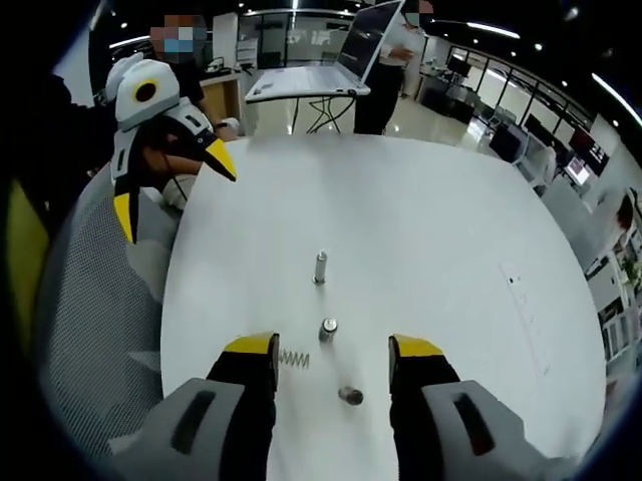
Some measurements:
How far is the point at 432,199 located from the point at 446,229?
A. 12.7 centimetres
B. 19.9 centimetres
C. 5.1 centimetres
D. 8.1 centimetres
Answer: D.
closer one? the point at 234,90 / the point at 172,226
A. the point at 172,226
B. the point at 234,90
Answer: A.
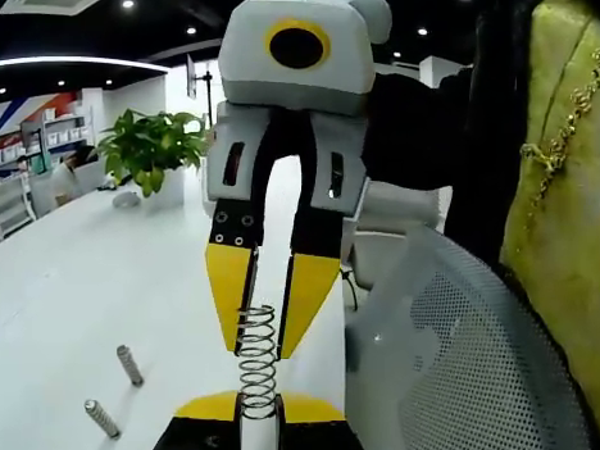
How far is the point at 80,180 located from the point at 133,81?
A. 202.2 centimetres
B. 344.1 centimetres
C. 996.4 centimetres
D. 585.5 centimetres
Answer: D.
closer one? the point at 187,199 / the point at 432,436
A. the point at 187,199
B. the point at 432,436
Answer: B.
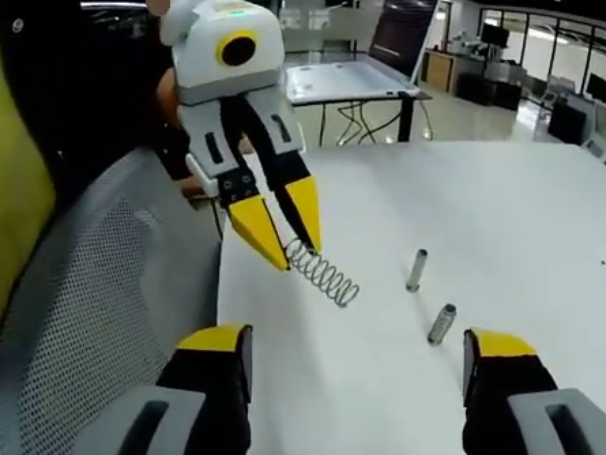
How far is the point at 527,32 located from the point at 436,81?
A. 246.8 centimetres
B. 117.3 centimetres
Answer: A.
closer one? the point at 436,81 / the point at 267,241
A. the point at 436,81
B. the point at 267,241
Answer: B.
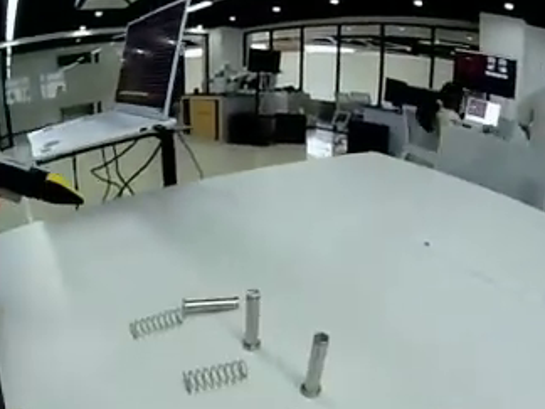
How far is the point at 463,179 located from the point at 433,248?
A. 75.3 centimetres
B. 151.8 centimetres
Answer: A.
closer one? the point at 500,216 / the point at 391,125
A. the point at 391,125
B. the point at 500,216
Answer: B.
